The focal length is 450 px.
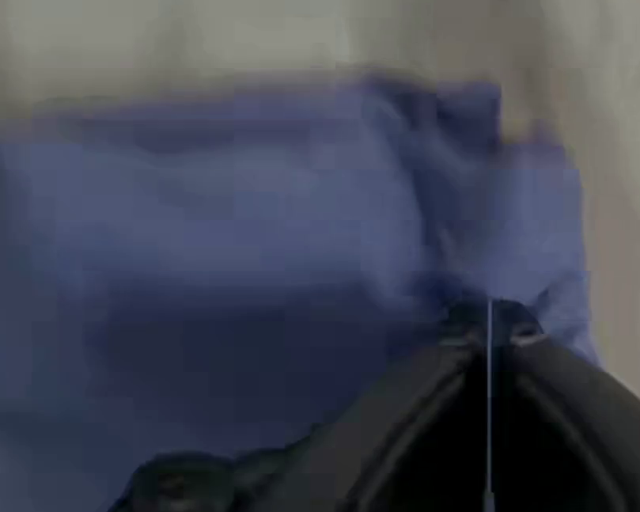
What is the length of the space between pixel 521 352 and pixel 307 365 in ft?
0.23

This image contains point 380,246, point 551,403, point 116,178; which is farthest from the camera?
point 380,246

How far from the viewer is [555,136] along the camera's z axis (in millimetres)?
168

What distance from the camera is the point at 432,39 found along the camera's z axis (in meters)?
0.15

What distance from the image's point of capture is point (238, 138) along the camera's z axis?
0.419ft

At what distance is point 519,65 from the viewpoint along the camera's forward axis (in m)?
0.17

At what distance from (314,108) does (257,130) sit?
1.9 centimetres

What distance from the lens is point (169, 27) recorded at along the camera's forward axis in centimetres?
12.7

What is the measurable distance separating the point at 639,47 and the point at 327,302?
0.23m

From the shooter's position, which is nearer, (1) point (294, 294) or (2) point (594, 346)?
(1) point (294, 294)

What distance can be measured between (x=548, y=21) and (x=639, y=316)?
15.3 centimetres

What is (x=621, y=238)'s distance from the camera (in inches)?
6.94

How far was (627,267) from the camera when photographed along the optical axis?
17.6 cm

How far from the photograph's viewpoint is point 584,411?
0.215ft

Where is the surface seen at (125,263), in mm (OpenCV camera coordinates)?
(-54, 5, 122)

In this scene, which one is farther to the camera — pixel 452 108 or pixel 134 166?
pixel 452 108

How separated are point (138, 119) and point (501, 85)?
13.6cm

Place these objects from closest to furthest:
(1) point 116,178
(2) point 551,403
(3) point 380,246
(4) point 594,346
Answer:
(2) point 551,403
(1) point 116,178
(3) point 380,246
(4) point 594,346

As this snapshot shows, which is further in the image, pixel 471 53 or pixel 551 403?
pixel 471 53

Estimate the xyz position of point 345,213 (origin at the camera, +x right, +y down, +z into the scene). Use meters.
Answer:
(0.008, -0.013, 0.137)

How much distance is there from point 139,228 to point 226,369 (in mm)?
45

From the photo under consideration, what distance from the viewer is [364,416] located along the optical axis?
79 mm

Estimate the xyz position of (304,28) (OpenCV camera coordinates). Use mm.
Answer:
(-9, -74, 139)
